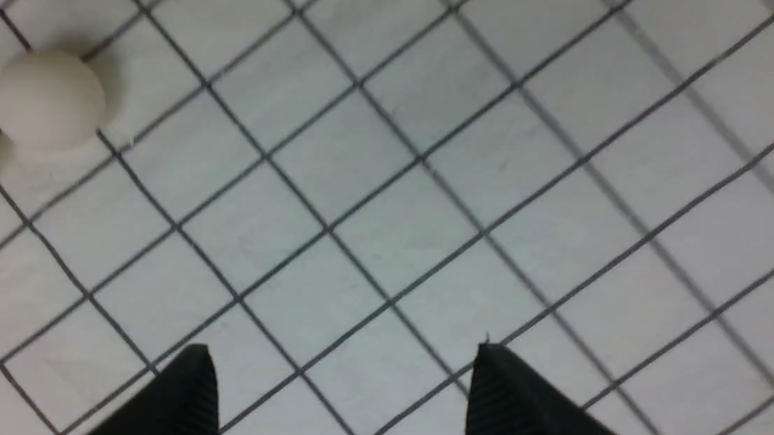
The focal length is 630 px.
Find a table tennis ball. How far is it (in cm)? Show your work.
Location: (45, 99)
Edges: (47, 52), (47, 150)
Size in pixels = 150 − 52 = 98 px
Physical size ≈ 4.1 cm
Distance from the camera = focal length × physical size / size in pixels = 630 × 4.1 / 98 = 26.4 cm
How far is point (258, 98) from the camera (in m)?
0.273
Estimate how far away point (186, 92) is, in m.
0.276
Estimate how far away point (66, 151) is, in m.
0.279
